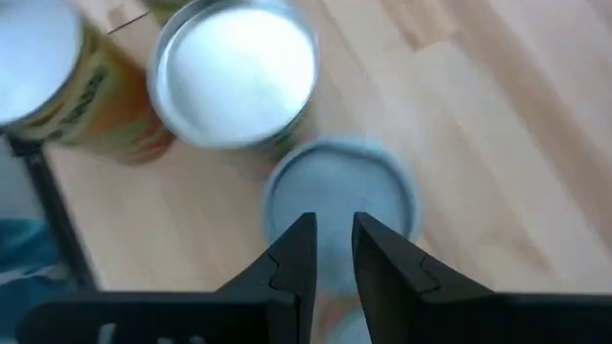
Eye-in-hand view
When you look at this picture and think about how far things are from the camera, which would you say is nearer, the surface at [217, 165] or the surface at [292, 243]?
[1] the surface at [217, 165]
[2] the surface at [292, 243]
2
how far away is the surface at [227, 215] from the camera in this shot
[1] 22 in
[2] 10 in
[3] 5 in
[4] 47 in
2
From this vantage point, how far off is the surface at [397, 55]?
[1] 11 in
[2] 19 in
[3] 4 in
[4] 6 in
1
How far back from the lens is the surface at [526, 86]?
[1] 11 in
[2] 6 in
[3] 19 in
1
In three-dimensional space, how far apart are the surface at [526, 86] and the surface at [227, 215]?
[1] 32 in
[2] 10 in
[3] 18 in
[4] 55 in
2
Report the depth value at the surface at [235, 197].
[1] 10 in
[2] 20 in
[3] 5 in
1
